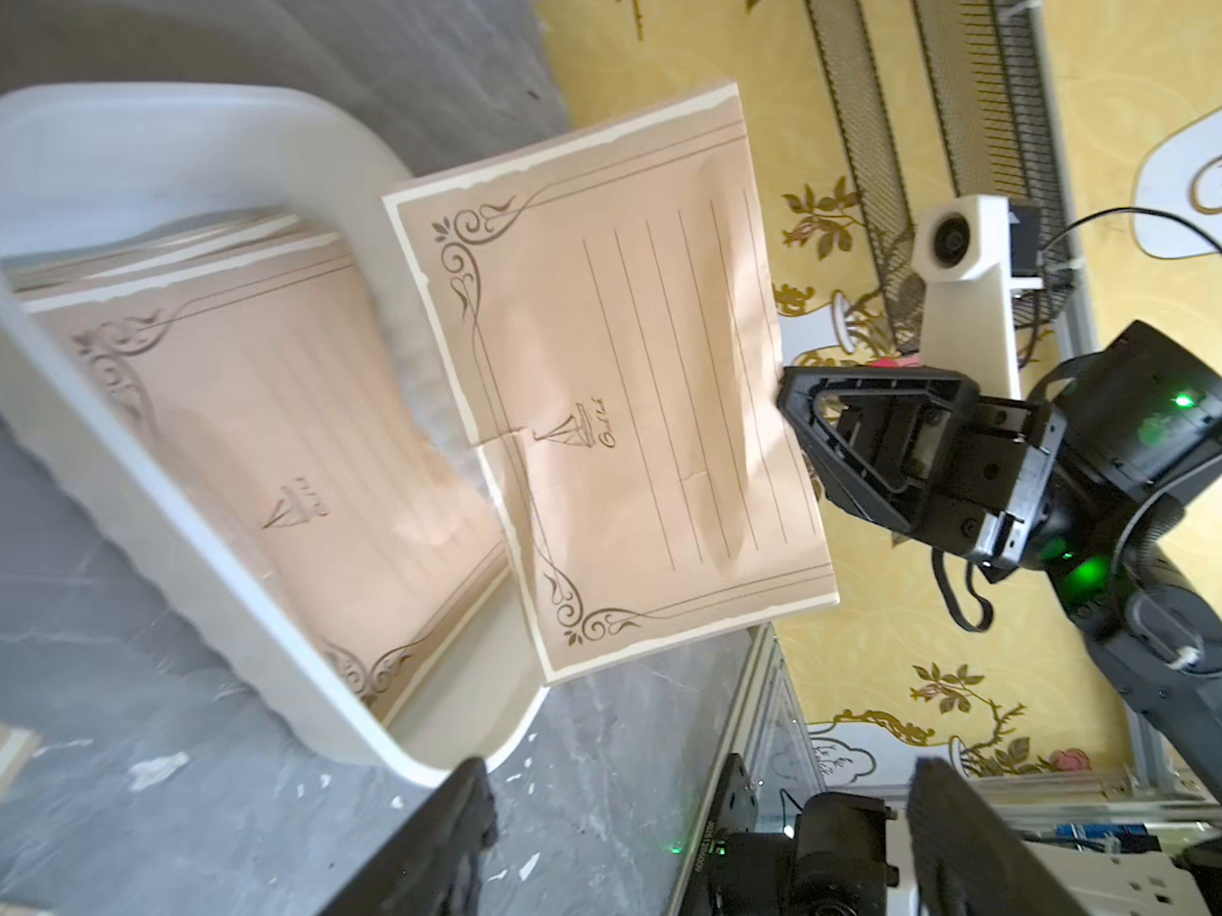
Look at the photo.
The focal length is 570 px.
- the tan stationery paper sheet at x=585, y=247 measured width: 11.3 cm
